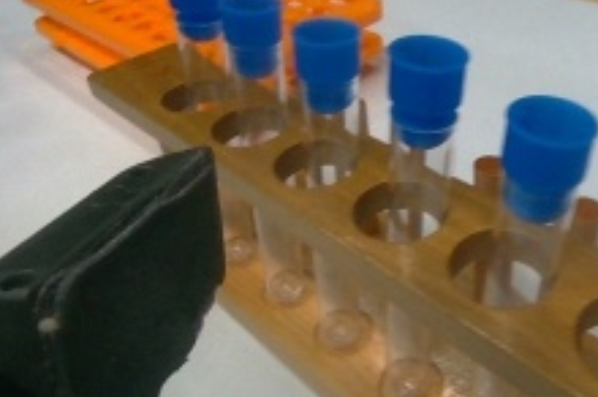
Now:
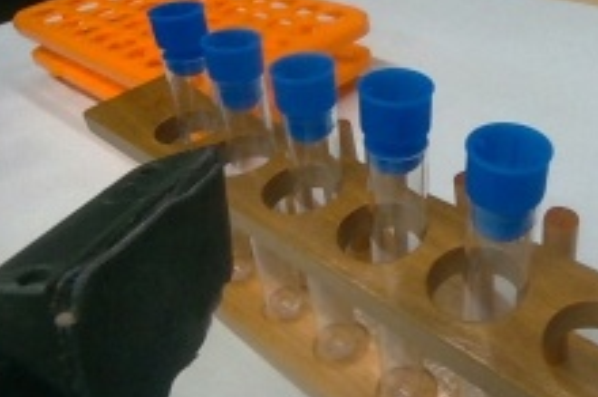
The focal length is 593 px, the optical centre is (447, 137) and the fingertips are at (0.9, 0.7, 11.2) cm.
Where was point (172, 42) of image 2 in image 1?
[187, 3]
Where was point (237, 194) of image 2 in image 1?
[247, 167]
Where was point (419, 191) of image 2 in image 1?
[442, 172]
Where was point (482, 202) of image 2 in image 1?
[520, 178]
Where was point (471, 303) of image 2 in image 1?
[494, 290]
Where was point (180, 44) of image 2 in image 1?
[195, 6]
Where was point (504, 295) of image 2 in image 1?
[518, 288]
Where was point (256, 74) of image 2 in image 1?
[274, 41]
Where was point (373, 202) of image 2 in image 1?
[393, 180]
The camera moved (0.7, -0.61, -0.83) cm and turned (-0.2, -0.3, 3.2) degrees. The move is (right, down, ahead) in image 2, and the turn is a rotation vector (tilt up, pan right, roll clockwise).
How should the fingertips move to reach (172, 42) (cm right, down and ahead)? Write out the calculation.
In image 1: (187, 3)
Lens distortion: small
Corrected for the turn = (187, 3) rotated by (0.2, 0.3, -3.2) degrees = (183, 16)
Parallax in y = 16 - 42 = -26 px
Pixels from centre = 16 - 137 = -121 px
Depth = (focal length · move down - pixels from centre · move ahead) / parallax = (593 · (-0.61) - (-121) · (-0.83)) / (-26) = (-361.73 - 100.43) / (-26) = -462.16 / (-26) = 17.8 cm
Right of the camera = (x - centre x) · depth / focal length = (172 - 447) · 17.8 / 593 = -8.3 cm
Down from the camera = (y - centre y) · depth / focal length = (42 - 137) · 17.8 / 593 = -2.9 cm
From the fingertips = (right, down, depth) - fingertips = (-8.3, -2.9, 17.8) - (0.9, 0.7, 11.2) = (-9.2, -3.6, 6.6) cm
Would the fingertips close on that exact spot? no
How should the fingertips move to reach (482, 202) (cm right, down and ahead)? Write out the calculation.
In image 1: (520, 178)
Lens distortion: small
Corrected for the turn = (520, 178) rotated by (0.2, 0.3, -3.2) degrees = (525, 172)
Parallax in x = 525 - 482 = 43 px
Pixels from centre = 525 - 447 = 78 px
Depth = (focal length · move right - pixels from centre · move ahead) / parallax = (593 · 0.7 - 78 · (-0.83)) / 43 = (415.1 - (-64.74)) / 43 = 479.84 / 43 = 11.2 cm
Right of the camera = (x - centre x) · depth / focal length = (482 - 447) · 11.2 / 593 = 0.7 cm
Down from the camera = (y - centre y) · depth / focal length = (202 - 137) · 11.2 / 593 = 1.2 cm
From the fingertips = (right, down, depth) - fingertips = (0.7, 1.2, 11.2) - (0.9, 0.7, 11.2) = (-0.2, 0.5, 0.0) cm
Would the fingertips close on that exact spot? yes
